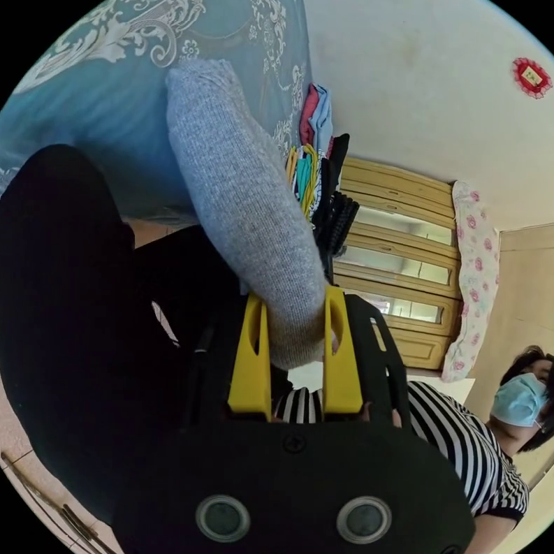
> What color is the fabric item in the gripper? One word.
Gray
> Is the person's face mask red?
No, it's light blue.
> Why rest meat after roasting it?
Resting lets the juices redistribute so the meat stays moist when cut.
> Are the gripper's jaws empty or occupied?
Occupied, gripping fabric
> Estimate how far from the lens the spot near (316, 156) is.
0.62 meters
